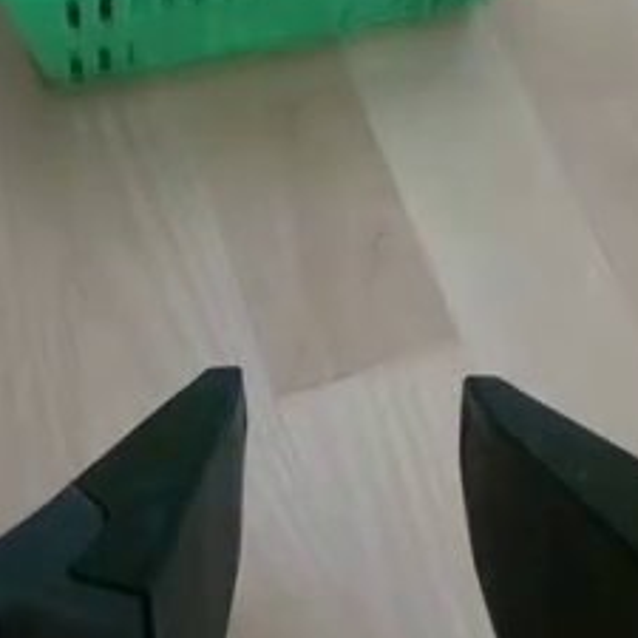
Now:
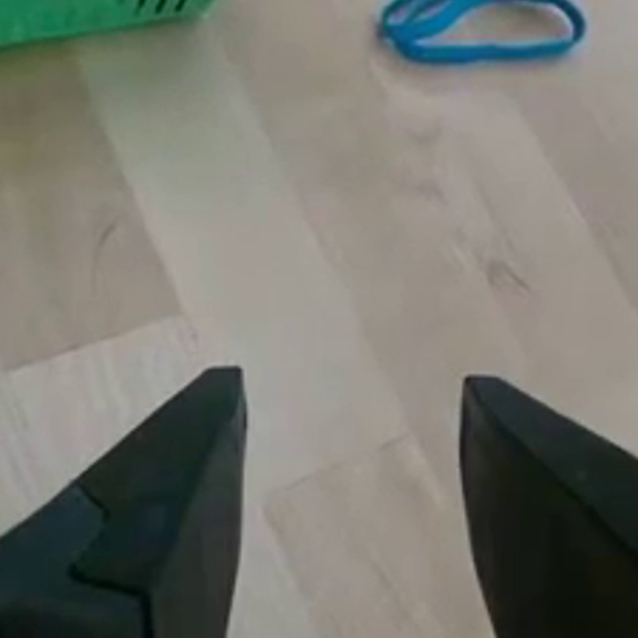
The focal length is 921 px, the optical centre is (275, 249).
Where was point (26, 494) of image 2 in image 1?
[295, 530]
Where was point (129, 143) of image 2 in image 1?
[399, 148]
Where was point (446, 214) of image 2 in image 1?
out of view
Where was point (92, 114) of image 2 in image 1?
[360, 117]
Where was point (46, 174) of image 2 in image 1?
[314, 182]
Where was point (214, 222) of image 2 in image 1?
[490, 238]
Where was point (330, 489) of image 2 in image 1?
hidden
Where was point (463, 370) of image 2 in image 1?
out of view
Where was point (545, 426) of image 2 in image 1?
on the gripper
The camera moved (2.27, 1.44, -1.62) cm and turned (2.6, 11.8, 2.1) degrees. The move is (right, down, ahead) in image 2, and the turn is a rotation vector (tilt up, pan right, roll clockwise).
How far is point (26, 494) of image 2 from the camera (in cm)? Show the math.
Same point in image 1: (295, 530)
Lens distortion: small
With the camera's turn undone = (295, 530) rotated by (-2.6, -11.8, -2.1) degrees = (114, 584)
Disparity in y = 584 - 494 = 90 px
Pixels from centre = 584 - 249 = 335 px
Depth = (focal length * move down - pixels from centre * move ahead) / disparity = (921 * 1.44 - 335 * (-1.62)) / 90 = (1326.24 - (-542.7)) / 90 = 1868.94 / 90 = 20.8 cm
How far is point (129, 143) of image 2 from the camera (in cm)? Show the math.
Same point in image 1: (399, 148)
Lens distortion: small
With the camera's turn undone = (399, 148) rotated by (-2.6, -11.8, -2.1) degrees = (205, 190)
Disparity in x = 205 - 129 = 76 px
Pixels from centre = 205 - 275 = -70 px
Depth = (focal length * move right - pixels from centre * move ahead) / disparity = (921 * 2.27 - (-70) * (-1.62)) / 76 = (2090.67 - 113.4) / 76 = 1977.27 / 76 = 26.0 cm
